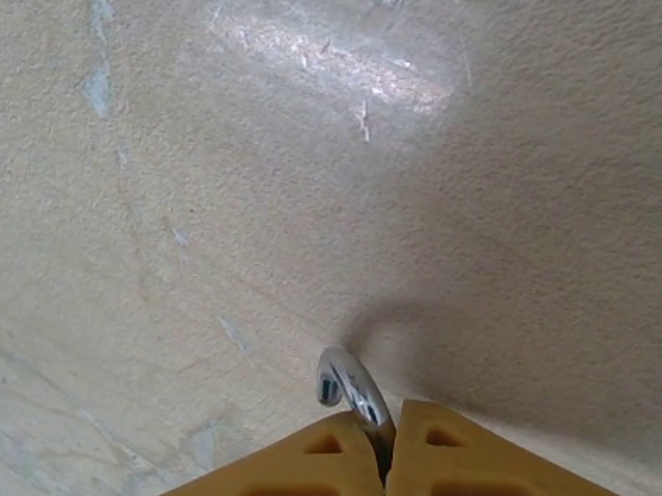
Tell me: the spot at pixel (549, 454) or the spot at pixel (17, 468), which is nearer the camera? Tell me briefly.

the spot at pixel (549, 454)

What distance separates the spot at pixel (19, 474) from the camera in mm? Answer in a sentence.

It's roughly 196 millimetres from the lens.

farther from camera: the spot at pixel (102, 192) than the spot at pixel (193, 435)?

No

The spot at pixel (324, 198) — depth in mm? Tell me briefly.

Around 86 millimetres.

